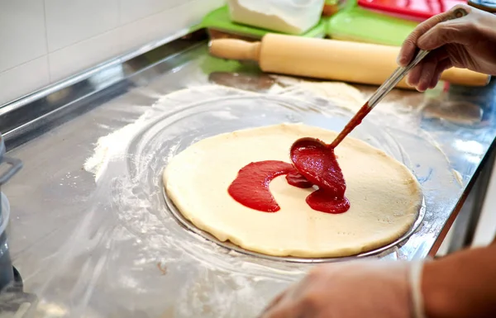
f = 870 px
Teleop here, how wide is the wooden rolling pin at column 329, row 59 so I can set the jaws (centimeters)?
5.7cm wide.
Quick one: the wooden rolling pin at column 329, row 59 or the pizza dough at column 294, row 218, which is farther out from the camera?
the wooden rolling pin
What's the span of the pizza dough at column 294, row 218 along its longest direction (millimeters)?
around 307mm
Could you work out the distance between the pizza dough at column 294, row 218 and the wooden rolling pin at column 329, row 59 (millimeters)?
About 408mm apart.
